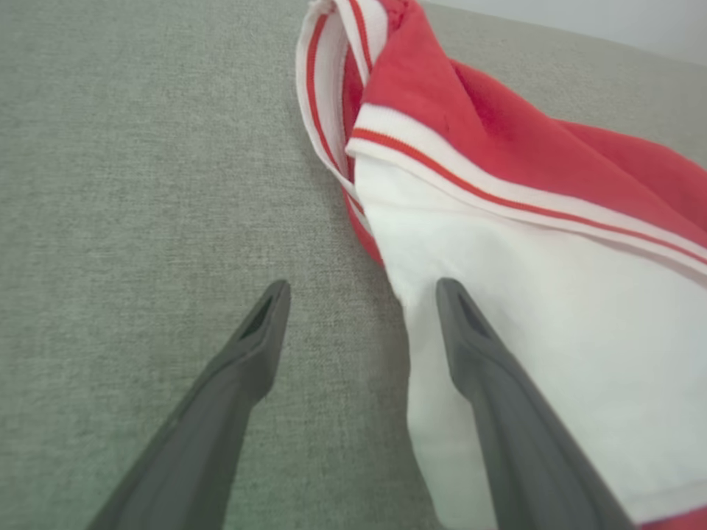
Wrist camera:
What's the extra depth of point column 347, row 325 beyond point column 256, row 392 in cm? A rough figure will do. Return JSON.
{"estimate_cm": 4}
Which of point column 229, row 43 or point column 118, row 447 is the shorter distance from the camera? Return JSON.
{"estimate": "point column 118, row 447"}
In this image, which is closer: point column 701, row 44 or point column 213, row 253? Return JSON.
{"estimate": "point column 213, row 253"}
Please tell me the depth of point column 202, row 444 as seen from the camera. In cm, please. A rough figure will do. Return JSON.
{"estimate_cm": 6}
Distance of point column 347, row 325 relative to point column 213, row 253 in cm? A rough figure will do. Return JSON.
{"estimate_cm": 5}
